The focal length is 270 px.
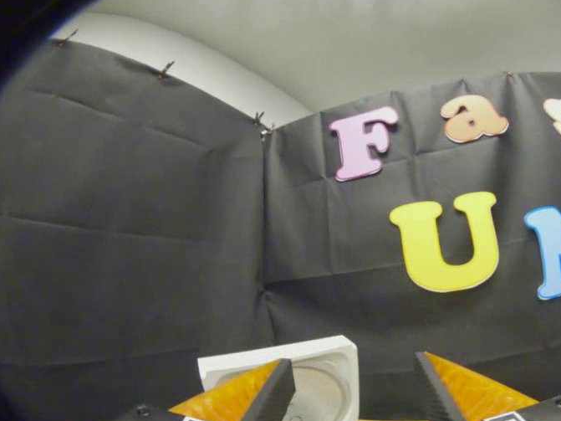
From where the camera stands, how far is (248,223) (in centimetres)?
114.0

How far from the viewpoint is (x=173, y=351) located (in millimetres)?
682

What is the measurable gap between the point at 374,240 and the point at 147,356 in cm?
84.4

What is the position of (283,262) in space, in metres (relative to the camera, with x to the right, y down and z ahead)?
(0.006, 0.229, 1.031)

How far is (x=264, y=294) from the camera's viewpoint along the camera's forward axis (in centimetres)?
103.8

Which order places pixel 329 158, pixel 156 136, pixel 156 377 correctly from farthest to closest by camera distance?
pixel 329 158 → pixel 156 136 → pixel 156 377

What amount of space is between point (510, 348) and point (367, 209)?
71.0 cm

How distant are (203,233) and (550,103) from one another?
144.9cm

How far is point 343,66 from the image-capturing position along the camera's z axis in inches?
89.97

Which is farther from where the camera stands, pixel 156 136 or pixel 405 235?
pixel 156 136

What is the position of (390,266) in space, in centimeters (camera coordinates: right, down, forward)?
(33.8, 19.7, 76.1)

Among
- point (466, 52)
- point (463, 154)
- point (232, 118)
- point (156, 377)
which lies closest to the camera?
point (156, 377)

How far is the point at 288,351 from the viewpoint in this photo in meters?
0.342

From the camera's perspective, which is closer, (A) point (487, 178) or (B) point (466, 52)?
(A) point (487, 178)

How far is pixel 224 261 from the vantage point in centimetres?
97.6

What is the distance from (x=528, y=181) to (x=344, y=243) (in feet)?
2.235

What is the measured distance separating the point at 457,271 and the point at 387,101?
86.6 cm

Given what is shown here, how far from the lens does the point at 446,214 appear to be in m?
0.701

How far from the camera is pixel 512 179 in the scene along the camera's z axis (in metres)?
0.592

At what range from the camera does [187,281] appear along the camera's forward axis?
0.832 m

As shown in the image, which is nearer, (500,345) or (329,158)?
(500,345)

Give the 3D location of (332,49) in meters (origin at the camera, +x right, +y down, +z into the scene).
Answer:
(0.357, -1.749, 2.085)

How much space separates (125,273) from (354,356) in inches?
26.41
